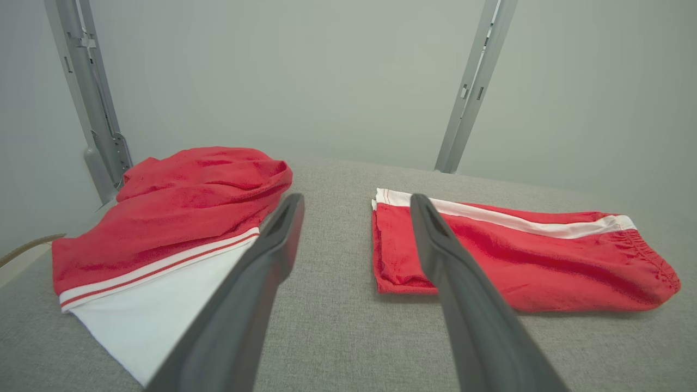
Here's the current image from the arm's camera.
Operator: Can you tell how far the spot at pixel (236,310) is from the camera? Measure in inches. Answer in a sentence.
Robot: The spot at pixel (236,310) appears at a camera distance of 2.5 inches.
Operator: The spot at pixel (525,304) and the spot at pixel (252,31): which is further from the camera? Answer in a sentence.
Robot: In this photo, of the spot at pixel (525,304) and the spot at pixel (252,31), the more distant one is the spot at pixel (252,31).
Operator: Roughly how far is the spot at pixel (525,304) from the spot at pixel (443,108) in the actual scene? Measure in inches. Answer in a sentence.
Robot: Measured in 3D, the distance from the spot at pixel (525,304) to the spot at pixel (443,108) is 24.4 inches.
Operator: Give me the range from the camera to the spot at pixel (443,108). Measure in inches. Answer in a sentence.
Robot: The image puts the spot at pixel (443,108) at a depth of 29.5 inches.
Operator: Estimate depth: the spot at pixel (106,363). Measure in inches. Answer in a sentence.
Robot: The distance from the camera to the spot at pixel (106,363) comes out to 6.9 inches.
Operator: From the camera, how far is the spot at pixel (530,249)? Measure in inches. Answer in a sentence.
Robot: The distance from the camera to the spot at pixel (530,249) is 10.8 inches.
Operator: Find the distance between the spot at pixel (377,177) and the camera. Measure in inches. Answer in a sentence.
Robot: The spot at pixel (377,177) appears at a camera distance of 17.7 inches.
